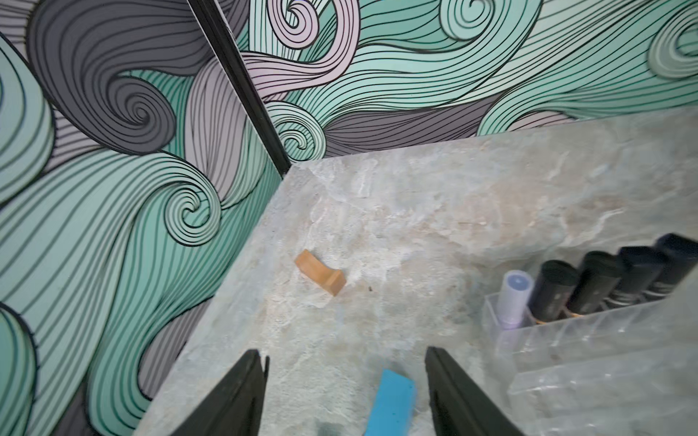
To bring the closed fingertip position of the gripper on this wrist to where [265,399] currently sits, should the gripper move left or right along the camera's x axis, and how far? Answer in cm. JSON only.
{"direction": "left", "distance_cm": 8.3}

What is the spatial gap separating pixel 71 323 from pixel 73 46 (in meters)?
0.280

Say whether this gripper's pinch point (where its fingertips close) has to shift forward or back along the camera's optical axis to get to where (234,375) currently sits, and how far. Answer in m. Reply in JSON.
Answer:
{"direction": "back", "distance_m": 0.019}

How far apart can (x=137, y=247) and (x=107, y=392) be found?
0.161 m

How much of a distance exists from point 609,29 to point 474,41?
0.596 feet

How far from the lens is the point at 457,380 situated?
73 mm

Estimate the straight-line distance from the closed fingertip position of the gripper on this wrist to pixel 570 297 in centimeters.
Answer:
19.2

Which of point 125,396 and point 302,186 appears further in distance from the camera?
point 302,186

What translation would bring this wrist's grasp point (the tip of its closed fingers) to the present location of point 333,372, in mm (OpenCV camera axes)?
(-11, 98, 162)

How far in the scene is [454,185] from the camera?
392 millimetres

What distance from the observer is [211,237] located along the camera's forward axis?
435mm

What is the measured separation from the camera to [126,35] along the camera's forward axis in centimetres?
31.4

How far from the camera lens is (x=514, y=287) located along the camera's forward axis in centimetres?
16.7

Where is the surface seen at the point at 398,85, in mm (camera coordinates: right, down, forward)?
(102, -242, 463)

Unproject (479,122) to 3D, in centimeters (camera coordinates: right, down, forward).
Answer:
(26.2, -18.1, 47.4)

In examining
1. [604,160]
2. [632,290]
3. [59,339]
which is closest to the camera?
[632,290]

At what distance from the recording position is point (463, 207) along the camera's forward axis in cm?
35.8

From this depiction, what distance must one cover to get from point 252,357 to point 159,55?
448 mm

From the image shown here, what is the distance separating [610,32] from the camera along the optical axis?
1.183 ft

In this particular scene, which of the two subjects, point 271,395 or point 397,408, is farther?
point 271,395

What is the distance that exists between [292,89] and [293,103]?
0.025 metres

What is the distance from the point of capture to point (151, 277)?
33.7 cm

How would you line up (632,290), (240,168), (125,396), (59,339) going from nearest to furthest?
(632,290)
(59,339)
(125,396)
(240,168)

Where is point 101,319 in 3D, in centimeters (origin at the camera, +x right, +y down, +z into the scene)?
(-28.1, 10.5, 28.2)

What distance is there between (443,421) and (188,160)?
45.4 centimetres

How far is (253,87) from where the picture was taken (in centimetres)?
51.2

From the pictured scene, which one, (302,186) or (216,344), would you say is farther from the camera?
(302,186)
